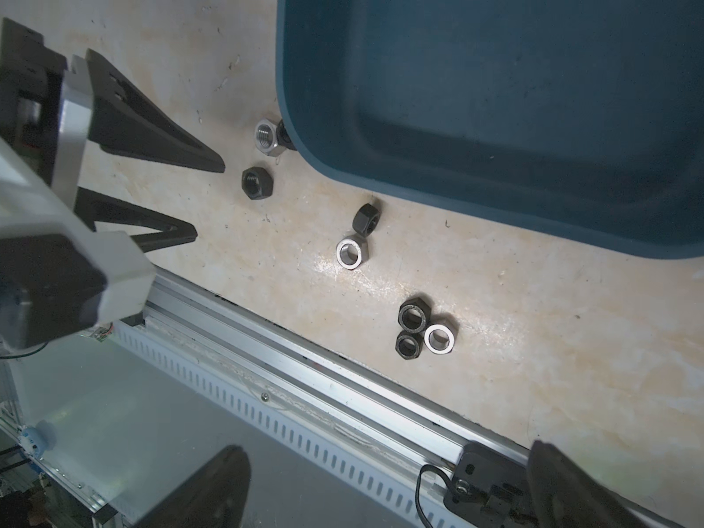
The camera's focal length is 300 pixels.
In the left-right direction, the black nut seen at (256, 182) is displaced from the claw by 0.122 m to the left.
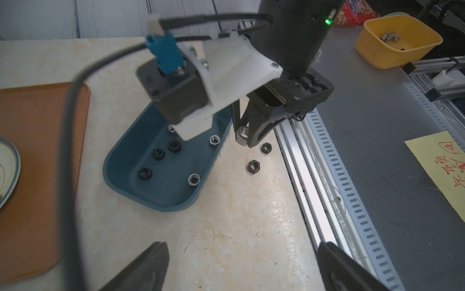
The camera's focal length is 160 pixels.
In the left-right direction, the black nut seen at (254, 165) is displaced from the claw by 0.035 m to the right.
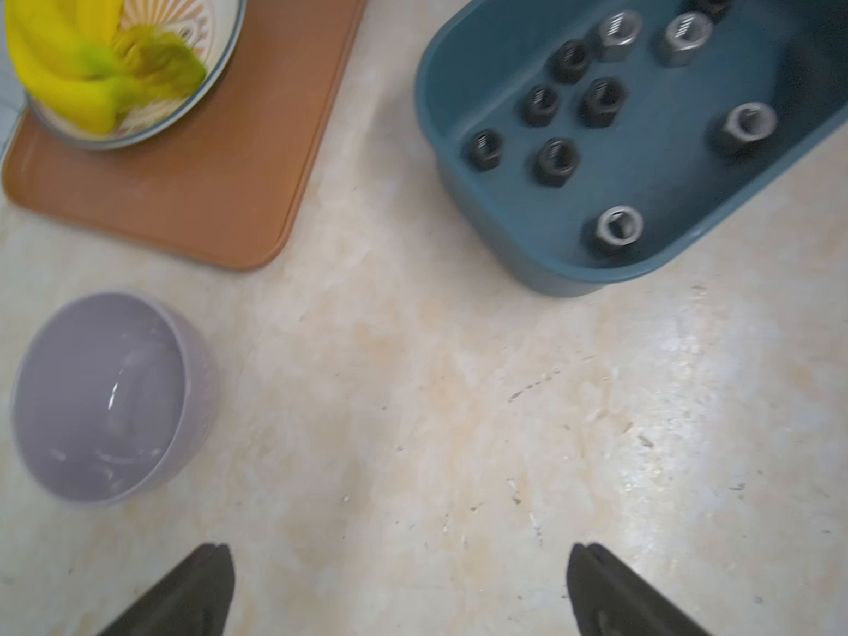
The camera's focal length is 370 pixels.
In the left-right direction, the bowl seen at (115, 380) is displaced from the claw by 0.180 m to the left.
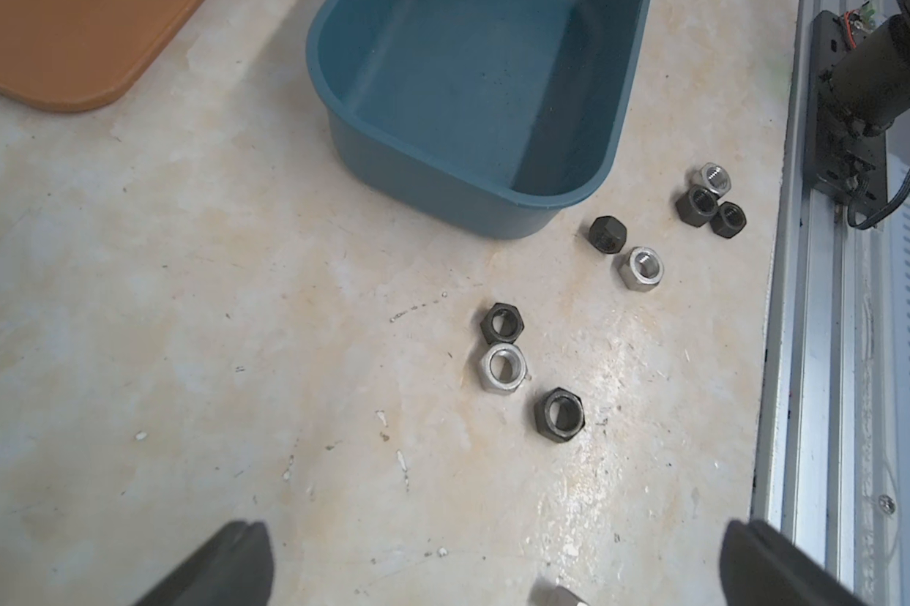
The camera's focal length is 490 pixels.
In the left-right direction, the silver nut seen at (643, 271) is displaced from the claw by 0.102 m to the right.
